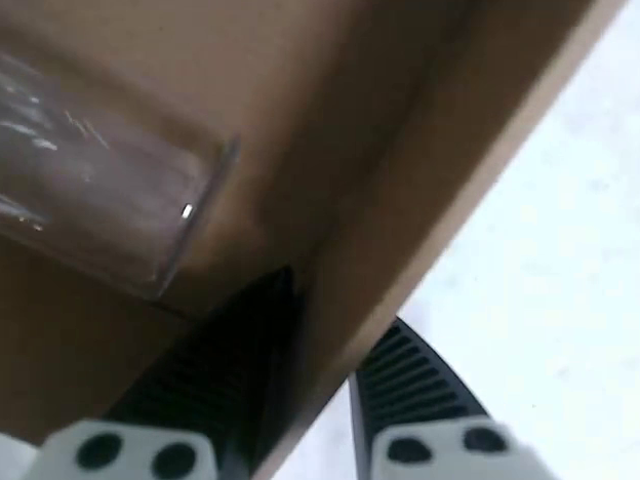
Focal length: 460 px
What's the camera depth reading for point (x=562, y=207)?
about 5.0 inches
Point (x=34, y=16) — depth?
about 4.3 inches
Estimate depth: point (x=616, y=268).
about 5.3 inches
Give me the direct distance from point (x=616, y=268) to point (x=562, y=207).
about 1.1 inches
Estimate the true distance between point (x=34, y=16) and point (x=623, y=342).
about 7.4 inches
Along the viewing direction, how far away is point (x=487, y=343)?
about 5.7 inches
